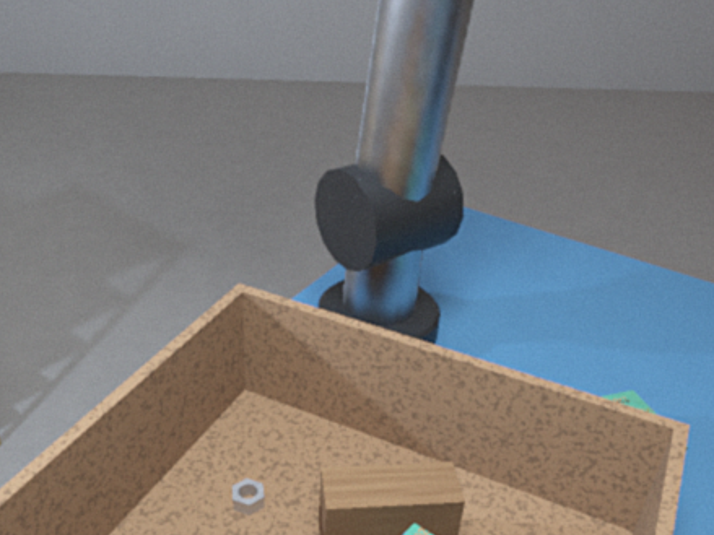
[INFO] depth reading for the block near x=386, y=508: 56.5 cm
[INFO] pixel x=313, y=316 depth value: 68.1 cm
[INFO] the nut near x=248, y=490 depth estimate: 64.3 cm
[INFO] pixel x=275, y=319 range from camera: 70.2 cm
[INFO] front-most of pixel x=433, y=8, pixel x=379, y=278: pixel x=433, y=8
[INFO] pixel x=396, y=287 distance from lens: 79.7 cm
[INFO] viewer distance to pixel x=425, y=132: 70.3 cm
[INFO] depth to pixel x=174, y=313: 207.8 cm
